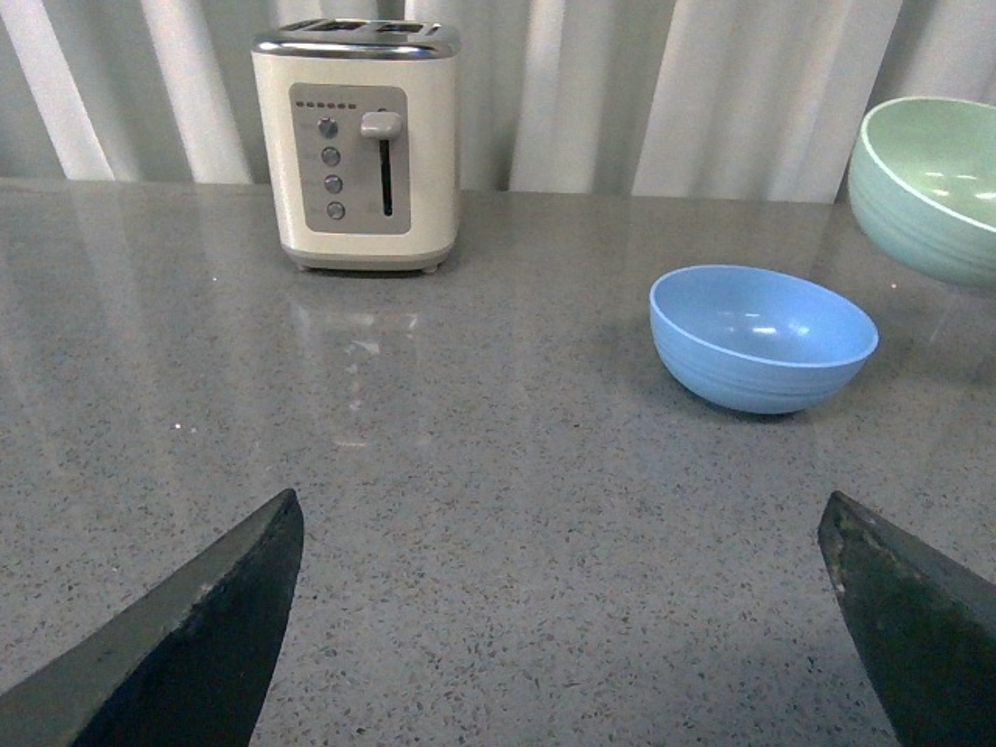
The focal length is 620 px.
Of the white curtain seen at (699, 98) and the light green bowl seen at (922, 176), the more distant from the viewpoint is the white curtain.
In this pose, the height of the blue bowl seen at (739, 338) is 5.7 cm.
